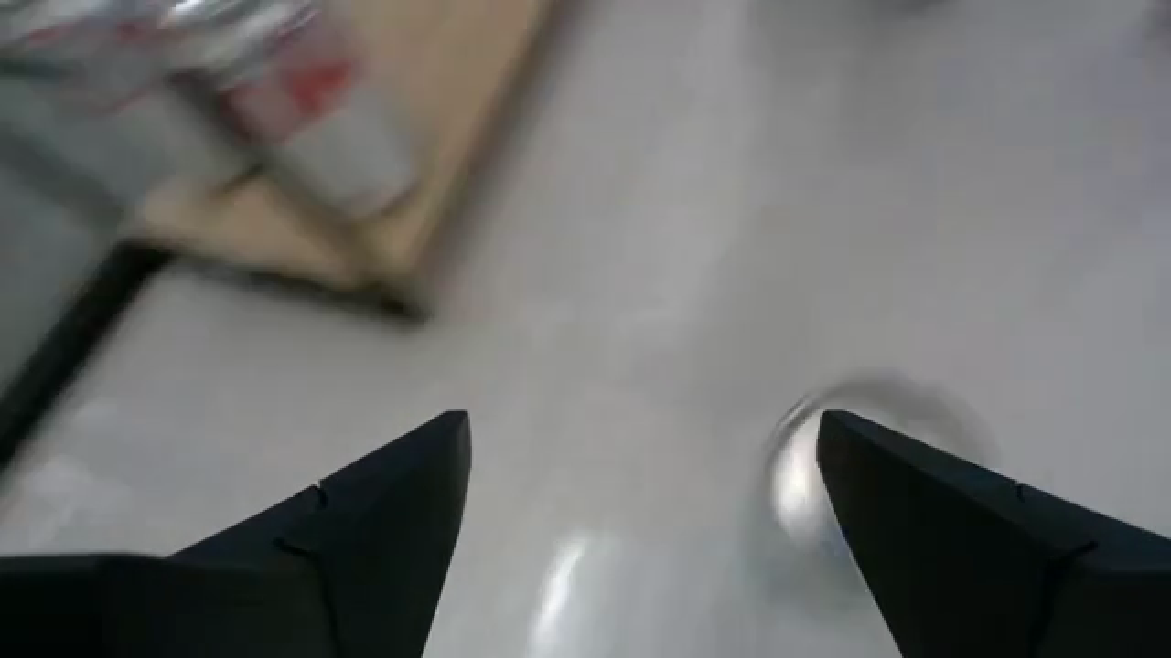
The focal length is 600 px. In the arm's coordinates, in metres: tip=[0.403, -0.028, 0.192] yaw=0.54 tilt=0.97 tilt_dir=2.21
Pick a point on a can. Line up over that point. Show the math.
Can: pixel (269, 48)
Spot straight below the gripper: (679, 620)
Error right in the picture ≈ -0.140 m
Error up in the picture ≈ 0.181 m
Picture right, in the arm's axes = (cos(yaw), sin(yaw)) = (cos(0.54), sin(0.54)) = (0.858, 0.514)
Picture up, in the arm's axes = (-sin(yaw), cos(yaw)) = (-0.514, 0.858)
Move = error right * picture right + error up * picture up = -0.140 * (0.858, 0.514) + 0.181 * (-0.514, 0.858) = (-0.213, 0.083) m
Goal = tip + move = (0.403, -0.028) + (-0.213, 0.083) = (0.190, 0.055) m
Length of the move = sqrt((-0.213)^2 + 0.083^2) = 0.229 m
Lined up already (within 0.02 m)? 0.229 >= 0.02, so no
